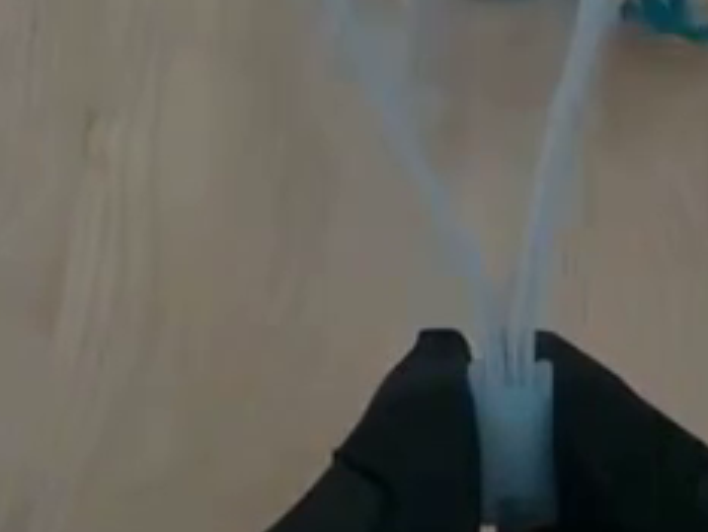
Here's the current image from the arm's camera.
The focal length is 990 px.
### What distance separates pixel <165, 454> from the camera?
Around 31.8 centimeters

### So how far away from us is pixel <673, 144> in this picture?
Around 33.5 centimeters

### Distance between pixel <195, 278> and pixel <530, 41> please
Around 13.9 centimeters

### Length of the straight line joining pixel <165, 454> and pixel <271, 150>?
Around 10.5 centimeters

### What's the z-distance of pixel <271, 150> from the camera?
Around 33.6 centimeters

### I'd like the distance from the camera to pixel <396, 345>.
Around 32.4 centimeters

